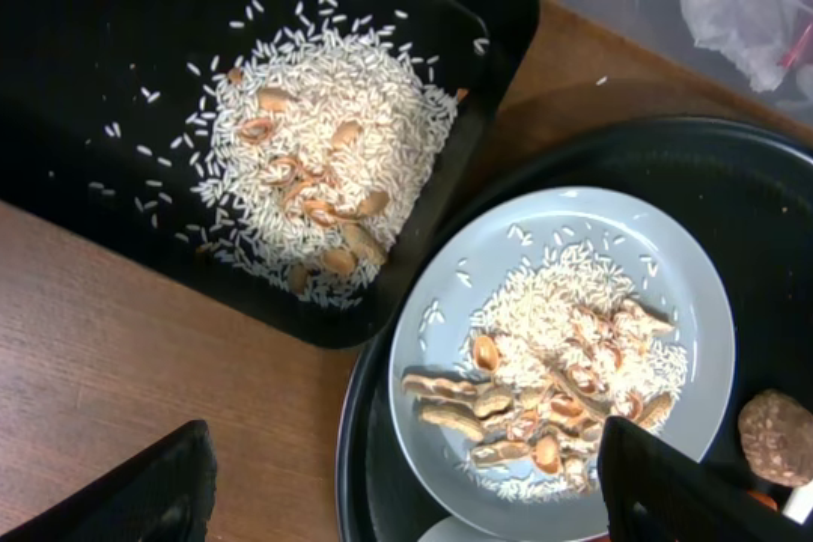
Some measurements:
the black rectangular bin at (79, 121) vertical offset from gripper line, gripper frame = Up by 1.4 in
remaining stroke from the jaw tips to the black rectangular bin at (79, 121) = 6.3 in
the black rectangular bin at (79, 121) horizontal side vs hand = Left
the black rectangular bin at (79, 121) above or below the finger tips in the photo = Above
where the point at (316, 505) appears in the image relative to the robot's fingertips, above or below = Below
